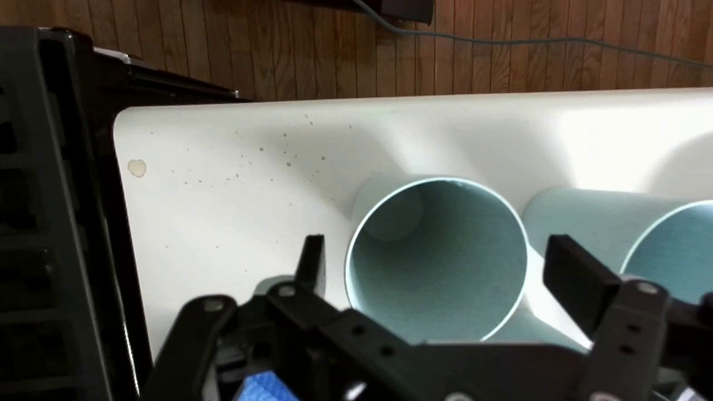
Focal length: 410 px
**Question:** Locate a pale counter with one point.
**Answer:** column 223, row 212

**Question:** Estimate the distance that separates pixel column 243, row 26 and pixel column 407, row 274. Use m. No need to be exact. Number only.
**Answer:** 1.10

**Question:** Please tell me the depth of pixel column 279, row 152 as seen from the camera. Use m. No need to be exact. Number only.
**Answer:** 0.29

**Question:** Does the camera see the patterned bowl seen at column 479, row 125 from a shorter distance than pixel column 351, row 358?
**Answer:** not in this picture

